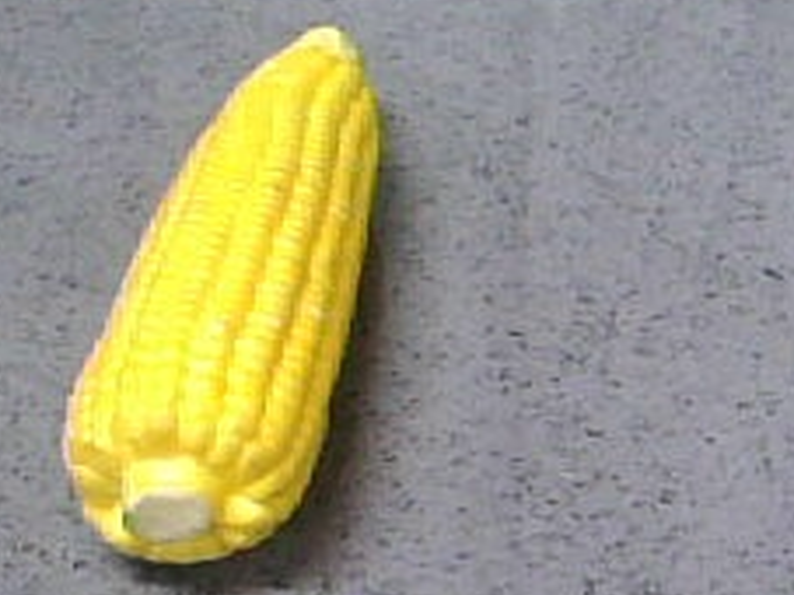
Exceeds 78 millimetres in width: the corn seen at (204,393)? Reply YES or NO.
NO
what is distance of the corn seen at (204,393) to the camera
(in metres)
0.328 metres
